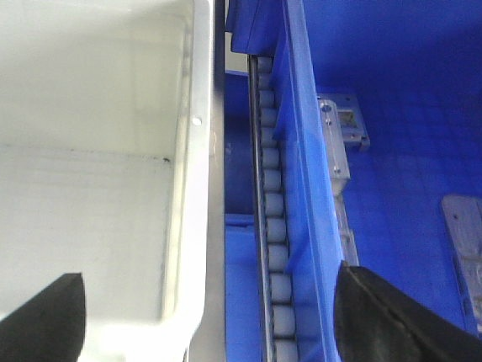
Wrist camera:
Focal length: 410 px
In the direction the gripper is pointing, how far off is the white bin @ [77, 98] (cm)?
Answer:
For the fingertips to be even with the white bin @ [77, 98], the arm must advance 30.8 cm.
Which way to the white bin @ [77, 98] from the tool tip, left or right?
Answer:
To center on the white bin @ [77, 98], the arm must translate left.
